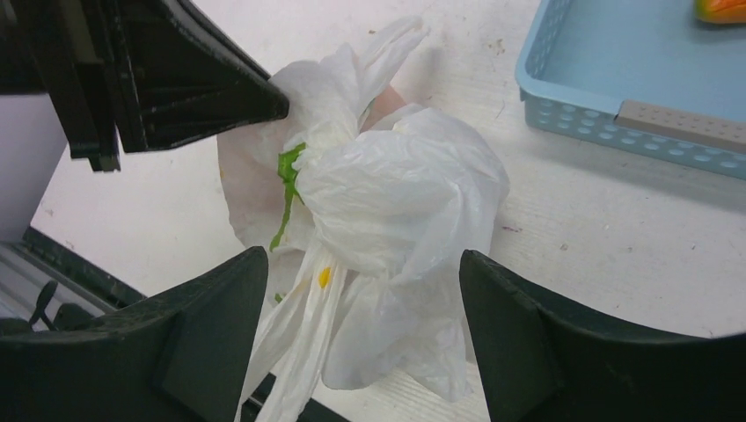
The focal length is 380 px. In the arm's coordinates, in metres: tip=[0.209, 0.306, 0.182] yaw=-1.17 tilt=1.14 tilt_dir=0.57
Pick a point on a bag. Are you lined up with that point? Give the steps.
Bag: at (366, 206)
Going straight down, the gripper lands at: (388, 264)
Gap right in the image ≈ -0.006 m
Gap up in the image ≈ 0.026 m
Image right, in the arm's axes = (cos(yaw), sin(yaw)) = (cos(-1.17), sin(-1.17)) = (0.390, -0.921)
Image up, in the arm's axes = (-sin(yaw), cos(yaw)) = (0.921, 0.390)
Move = gap right × image right + gap up × image up = -0.006 × (0.390, -0.921) + 0.026 × (0.921, 0.390) = (0.022, 0.016) m
Target = tip + move = (0.209, 0.306) + (0.022, 0.016) = (0.231, 0.322) m
Distance to move = √(0.022² + 0.016²) = 0.027 m
Lined up (within 0.02 m)? 0.027 ≥ 0.02, so no
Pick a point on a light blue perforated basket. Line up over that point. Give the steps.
Light blue perforated basket: at (630, 75)
Going straight down, the gripper lands at: (388, 264)
Gap right in the image ≈ 0.157 m
Gap up in the image ≈ 0.155 m
Image right, in the arm's axes = (cos(yaw), sin(yaw)) = (cos(-1.17), sin(-1.17)) = (0.390, -0.921)
Image up, in the arm's axes = (-sin(yaw), cos(yaw)) = (0.921, 0.390)
Move = gap right × image right + gap up × image up = 0.157 × (0.390, -0.921) + 0.155 × (0.921, 0.390) = (0.204, -0.084) m
Target = tip + move = (0.209, 0.306) + (0.204, -0.084) = (0.413, 0.222) m
Distance to move = √(0.204² + (-0.084)²) = 0.221 m
Lined up before the move (within 0.02 m)? 0.221 ≥ 0.02, so no
